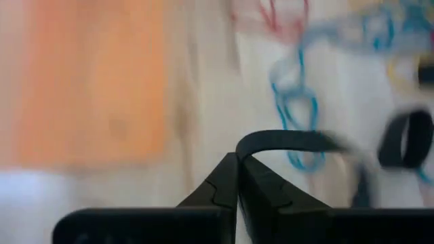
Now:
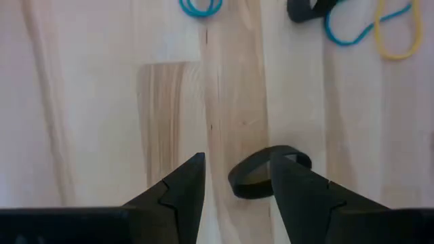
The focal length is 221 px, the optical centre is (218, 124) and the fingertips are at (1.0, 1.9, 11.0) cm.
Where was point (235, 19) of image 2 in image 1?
[335, 171]
